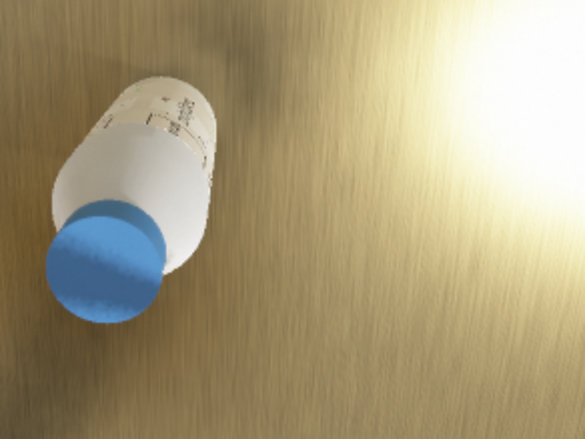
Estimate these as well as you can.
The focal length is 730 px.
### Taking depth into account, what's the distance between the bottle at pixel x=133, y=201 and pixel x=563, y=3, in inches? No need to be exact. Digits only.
9

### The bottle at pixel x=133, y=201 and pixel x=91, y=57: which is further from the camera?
pixel x=91, y=57

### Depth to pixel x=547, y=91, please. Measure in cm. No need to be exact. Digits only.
33

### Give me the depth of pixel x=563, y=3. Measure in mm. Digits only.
320

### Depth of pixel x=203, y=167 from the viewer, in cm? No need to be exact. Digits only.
24

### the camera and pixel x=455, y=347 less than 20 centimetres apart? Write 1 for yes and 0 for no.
0

